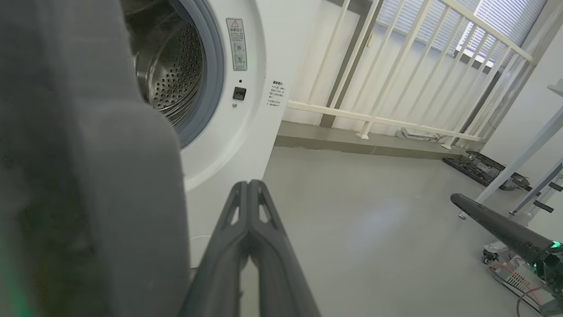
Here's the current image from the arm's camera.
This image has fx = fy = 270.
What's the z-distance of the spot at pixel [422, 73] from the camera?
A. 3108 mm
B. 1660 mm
B
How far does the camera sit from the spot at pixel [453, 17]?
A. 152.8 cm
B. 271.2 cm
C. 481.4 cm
A
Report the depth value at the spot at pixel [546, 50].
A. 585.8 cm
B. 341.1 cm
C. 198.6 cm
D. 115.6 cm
C
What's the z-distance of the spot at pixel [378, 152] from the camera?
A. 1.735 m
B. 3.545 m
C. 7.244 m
A
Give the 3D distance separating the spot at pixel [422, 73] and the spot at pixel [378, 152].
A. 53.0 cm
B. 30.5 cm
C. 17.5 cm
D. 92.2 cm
A
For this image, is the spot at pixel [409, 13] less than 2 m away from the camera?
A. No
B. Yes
B
